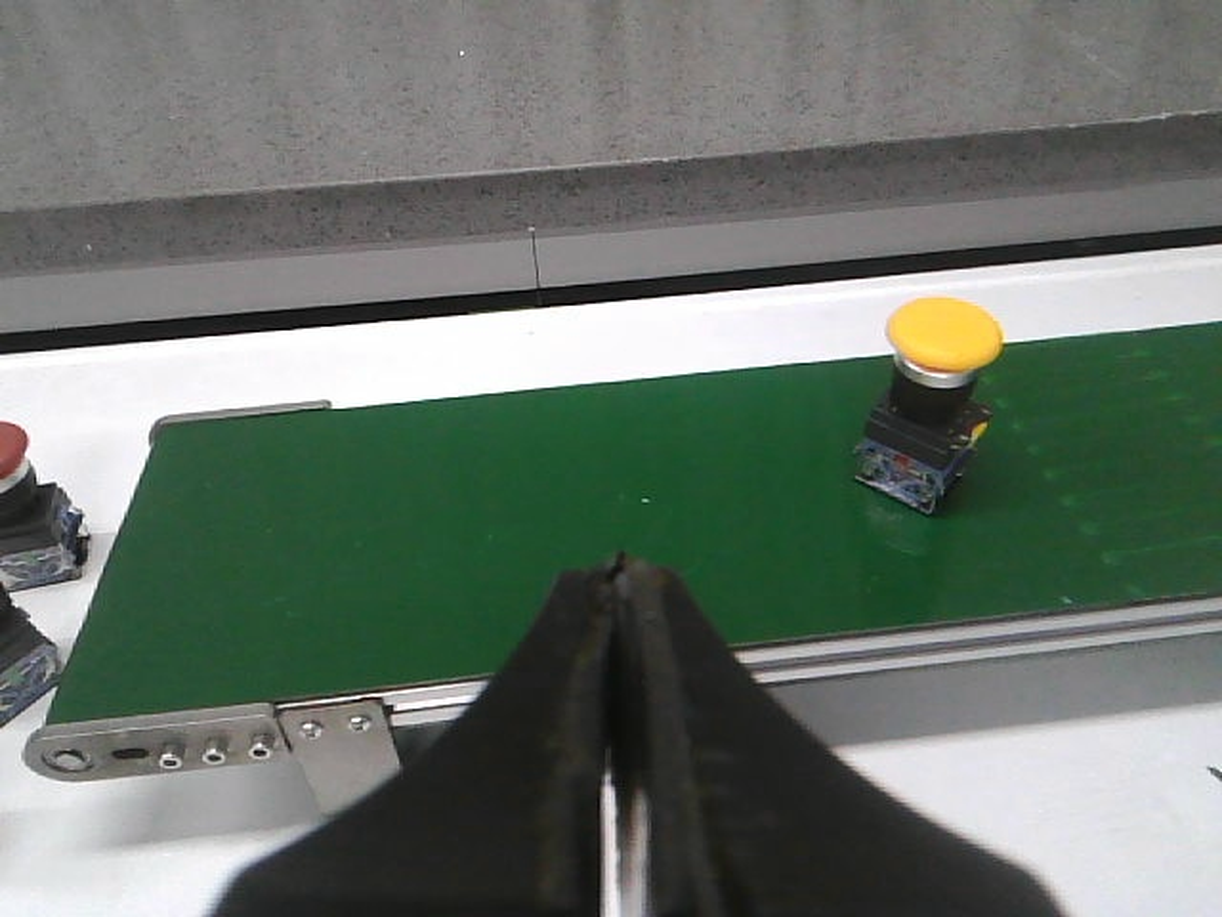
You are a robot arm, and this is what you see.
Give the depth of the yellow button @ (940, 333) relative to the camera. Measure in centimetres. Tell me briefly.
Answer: From where the picture was taken, the yellow button @ (940, 333) is about 32.7cm away.
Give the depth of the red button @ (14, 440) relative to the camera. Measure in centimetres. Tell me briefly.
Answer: From where the picture was taken, the red button @ (14, 440) is about 40.3cm away.
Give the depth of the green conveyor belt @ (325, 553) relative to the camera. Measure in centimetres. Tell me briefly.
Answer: From where the picture was taken, the green conveyor belt @ (325, 553) is about 35.6cm away.
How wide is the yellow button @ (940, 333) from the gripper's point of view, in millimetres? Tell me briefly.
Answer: The width of the yellow button @ (940, 333) is 37mm.
